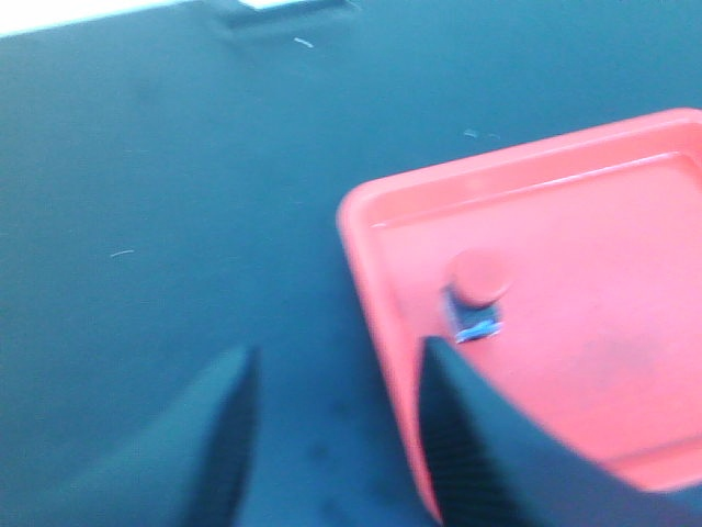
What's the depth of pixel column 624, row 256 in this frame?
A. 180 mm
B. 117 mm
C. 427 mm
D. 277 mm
C
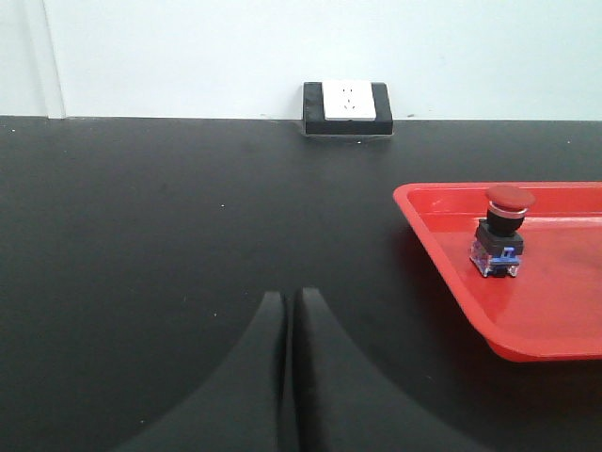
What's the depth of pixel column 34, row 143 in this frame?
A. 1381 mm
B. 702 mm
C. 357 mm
B
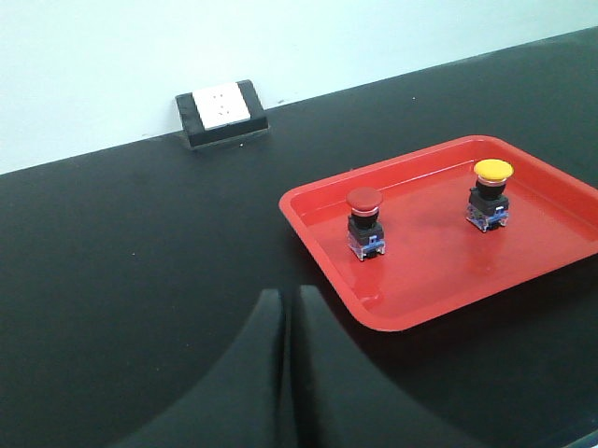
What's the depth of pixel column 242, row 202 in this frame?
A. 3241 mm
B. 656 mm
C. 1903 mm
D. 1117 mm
B
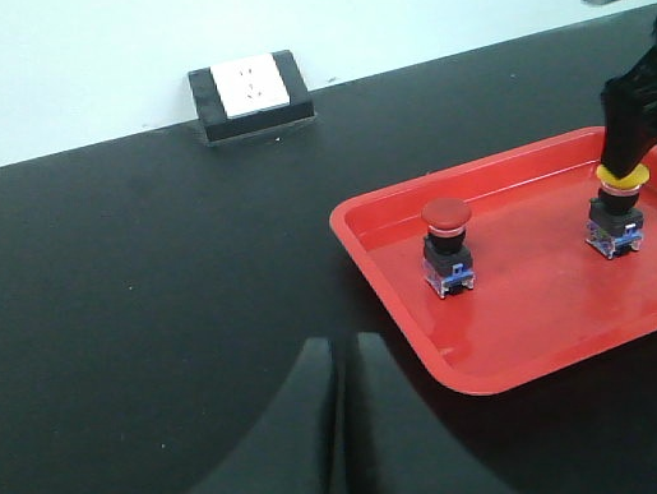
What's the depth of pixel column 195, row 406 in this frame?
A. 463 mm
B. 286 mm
A
